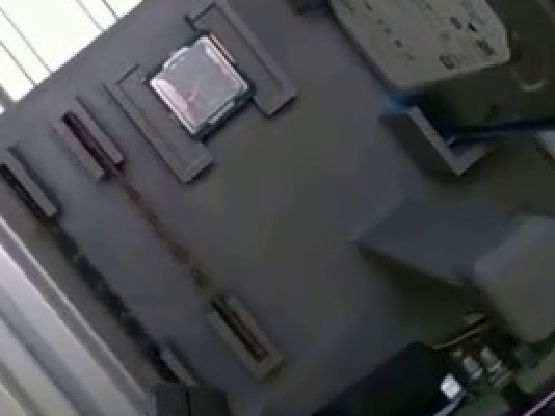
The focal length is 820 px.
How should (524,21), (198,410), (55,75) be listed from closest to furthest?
1. (198,410)
2. (524,21)
3. (55,75)

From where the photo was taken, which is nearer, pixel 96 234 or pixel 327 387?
pixel 96 234

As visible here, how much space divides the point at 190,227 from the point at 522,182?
15.3 cm

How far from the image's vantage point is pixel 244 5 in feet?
1.20

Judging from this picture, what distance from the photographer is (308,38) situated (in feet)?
1.22

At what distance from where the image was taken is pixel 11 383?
1.196 ft

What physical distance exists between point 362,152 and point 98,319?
0.460 feet

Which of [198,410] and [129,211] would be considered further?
[129,211]

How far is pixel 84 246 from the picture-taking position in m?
0.36

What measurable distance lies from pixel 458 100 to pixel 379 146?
6.0 centimetres

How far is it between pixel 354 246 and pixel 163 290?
88mm

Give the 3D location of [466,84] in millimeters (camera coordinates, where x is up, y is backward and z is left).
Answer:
(45, -312, -67)

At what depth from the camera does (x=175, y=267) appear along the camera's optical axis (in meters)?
0.37

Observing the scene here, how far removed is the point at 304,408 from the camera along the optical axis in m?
0.39

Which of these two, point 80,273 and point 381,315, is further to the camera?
point 381,315

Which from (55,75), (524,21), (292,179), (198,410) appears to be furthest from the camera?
(292,179)

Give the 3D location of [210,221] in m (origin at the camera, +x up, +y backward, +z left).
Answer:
(-0.006, -0.371, 0.030)

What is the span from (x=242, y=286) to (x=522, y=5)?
181 millimetres

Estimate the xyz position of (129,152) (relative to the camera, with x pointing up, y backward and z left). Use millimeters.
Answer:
(24, -359, 65)

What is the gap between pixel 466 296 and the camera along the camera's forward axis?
0.899ft

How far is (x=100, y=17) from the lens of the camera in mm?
359

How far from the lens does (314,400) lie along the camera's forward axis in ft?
1.27

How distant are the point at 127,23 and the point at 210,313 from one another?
5.26 inches
